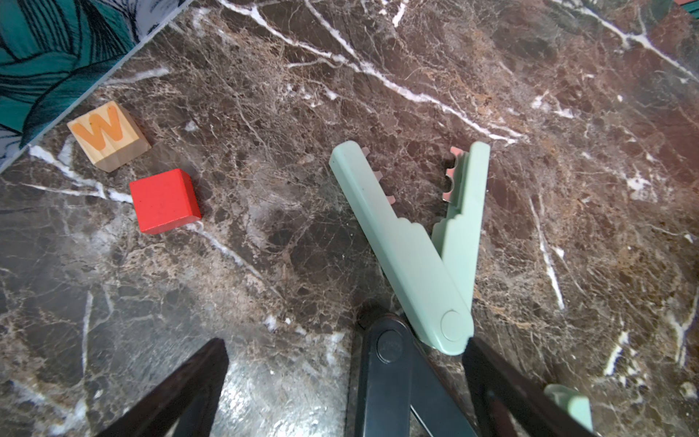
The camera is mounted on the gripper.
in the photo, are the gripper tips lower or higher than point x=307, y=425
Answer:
In the photo, the gripper tips appear higher than point x=307, y=425.
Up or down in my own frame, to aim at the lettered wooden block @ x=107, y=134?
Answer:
It's up.
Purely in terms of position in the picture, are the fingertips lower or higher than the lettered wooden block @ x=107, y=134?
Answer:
In the picture, the fingertips appear lower than the lettered wooden block @ x=107, y=134.
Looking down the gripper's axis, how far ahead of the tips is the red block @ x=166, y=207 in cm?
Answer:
Still 7.0 centimetres.
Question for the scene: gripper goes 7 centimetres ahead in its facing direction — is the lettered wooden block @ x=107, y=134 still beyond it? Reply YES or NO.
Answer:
YES
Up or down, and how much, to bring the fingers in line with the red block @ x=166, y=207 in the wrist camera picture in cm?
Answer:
The red block @ x=166, y=207 is 2.4 centimetres up.
